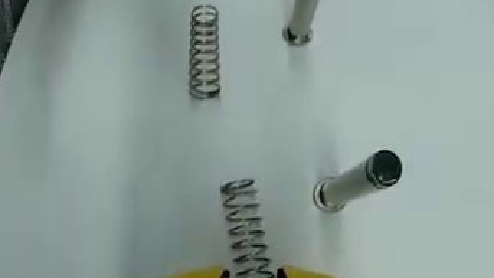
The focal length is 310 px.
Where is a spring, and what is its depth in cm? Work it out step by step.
Position in the image: (254, 272)
Edge pixels: (230, 242), (264, 236)
Span in the image = √((264 − 230)² + (242 − 236)²) = 35 px
Physical span ≈ 1.5 cm
Depth = focal length × physical span ÷ span in the image = 310 × 1.5 ÷ 35 = 13.3 cm
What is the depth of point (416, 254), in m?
0.129
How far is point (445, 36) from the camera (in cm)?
17.6
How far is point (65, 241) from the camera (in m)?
0.126
